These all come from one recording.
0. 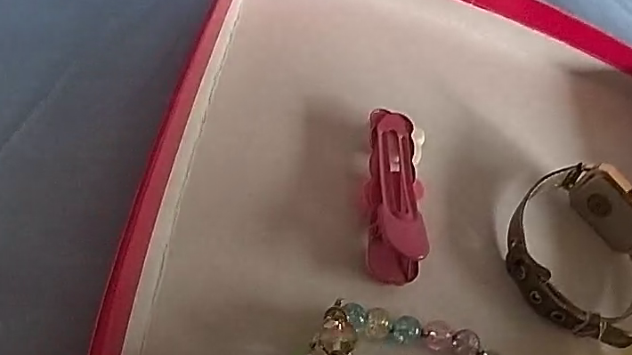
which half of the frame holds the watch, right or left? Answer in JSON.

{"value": "right"}

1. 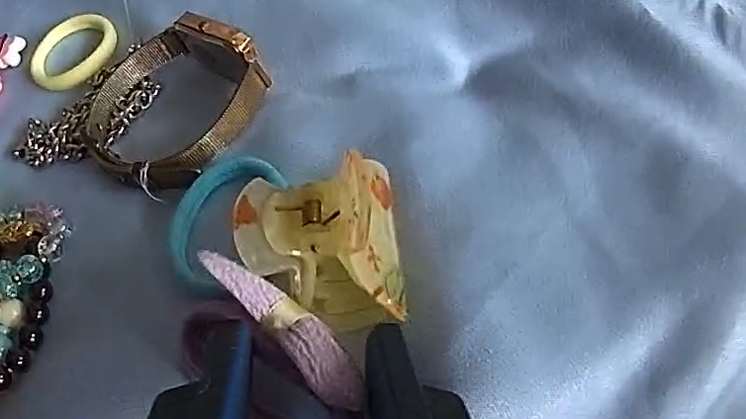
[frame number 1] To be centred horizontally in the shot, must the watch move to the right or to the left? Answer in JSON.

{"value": "right"}

